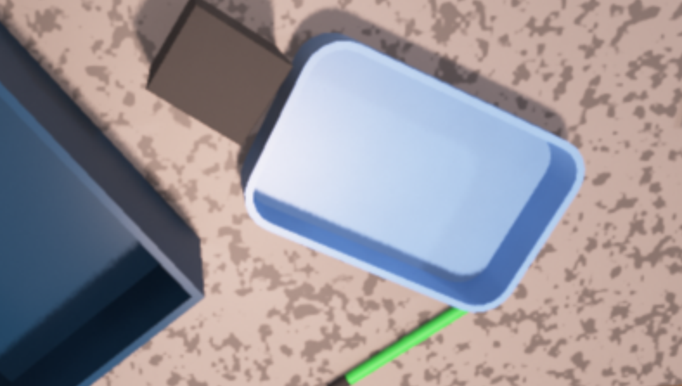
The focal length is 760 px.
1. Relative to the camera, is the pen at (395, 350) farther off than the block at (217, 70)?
Yep.
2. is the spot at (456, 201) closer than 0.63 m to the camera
Yep.
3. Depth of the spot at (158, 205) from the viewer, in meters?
Approximately 0.371 m.
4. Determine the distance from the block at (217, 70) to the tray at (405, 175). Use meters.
roughly 0.132 m
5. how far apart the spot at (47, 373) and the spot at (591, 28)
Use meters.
Roughly 0.324 m.
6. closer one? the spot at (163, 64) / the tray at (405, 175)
The spot at (163, 64) is closest.
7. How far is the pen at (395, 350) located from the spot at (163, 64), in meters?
roughly 0.217 m
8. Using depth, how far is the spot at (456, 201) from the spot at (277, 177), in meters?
The distance is about 0.096 m.
